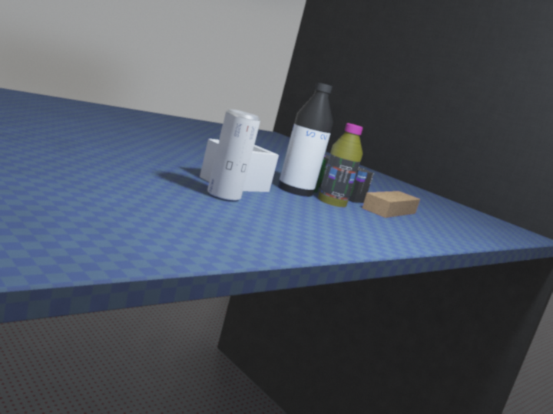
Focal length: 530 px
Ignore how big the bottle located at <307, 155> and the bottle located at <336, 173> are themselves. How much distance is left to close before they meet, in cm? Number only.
1
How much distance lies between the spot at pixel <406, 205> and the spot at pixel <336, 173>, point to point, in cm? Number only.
18
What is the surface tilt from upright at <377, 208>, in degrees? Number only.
0
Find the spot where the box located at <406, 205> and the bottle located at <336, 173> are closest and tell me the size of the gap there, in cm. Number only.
3
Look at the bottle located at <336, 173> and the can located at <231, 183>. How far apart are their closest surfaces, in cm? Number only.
20
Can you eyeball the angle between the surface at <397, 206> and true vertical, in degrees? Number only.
0
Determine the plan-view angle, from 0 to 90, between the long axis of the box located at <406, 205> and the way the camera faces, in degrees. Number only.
35
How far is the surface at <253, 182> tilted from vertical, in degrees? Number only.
0
